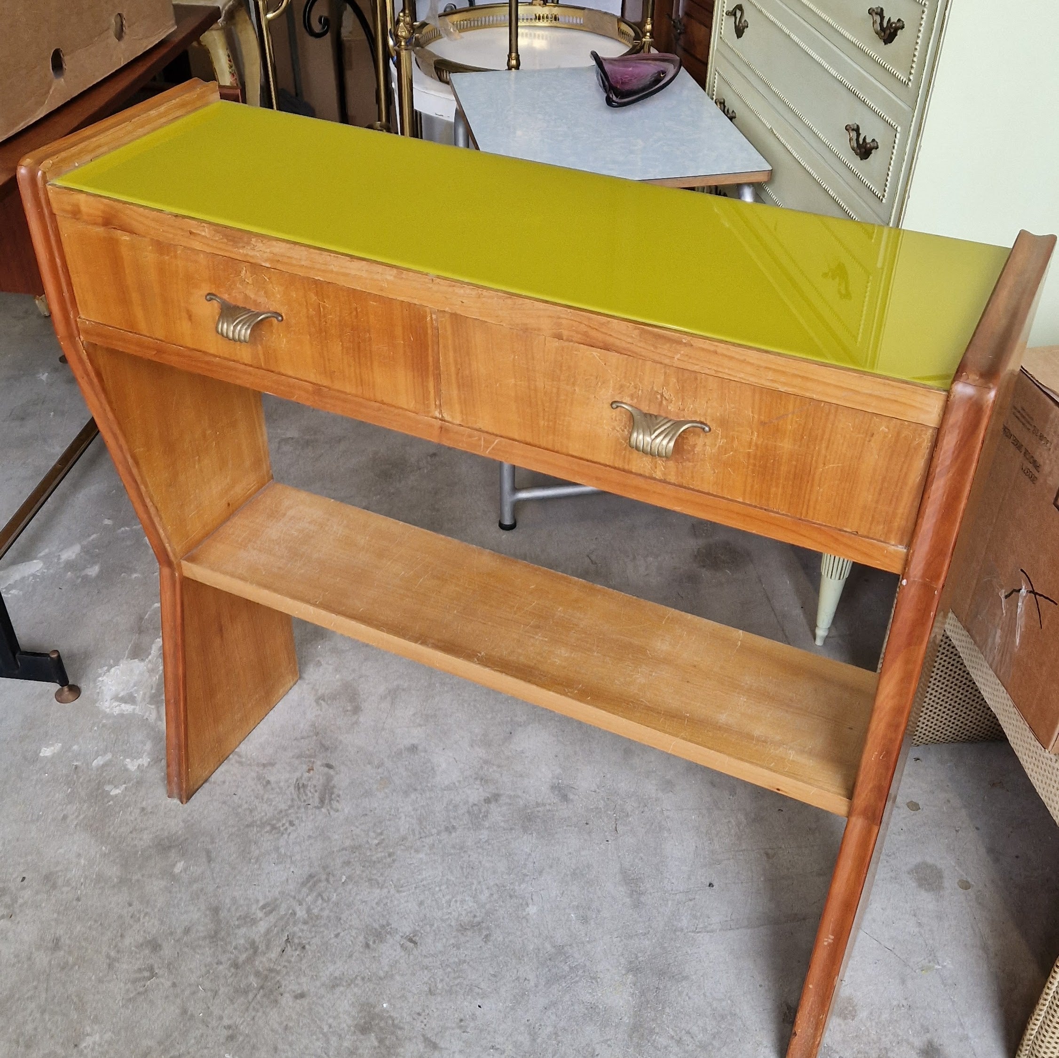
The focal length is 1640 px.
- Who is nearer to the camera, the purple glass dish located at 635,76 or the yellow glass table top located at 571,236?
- The yellow glass table top is closest.
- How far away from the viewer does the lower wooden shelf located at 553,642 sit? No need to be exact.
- The camera is 1.9 m from the lower wooden shelf located at 553,642.
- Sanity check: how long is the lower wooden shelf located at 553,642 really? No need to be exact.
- close to 0.8 m
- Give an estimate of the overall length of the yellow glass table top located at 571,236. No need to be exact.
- About 0.9 m.
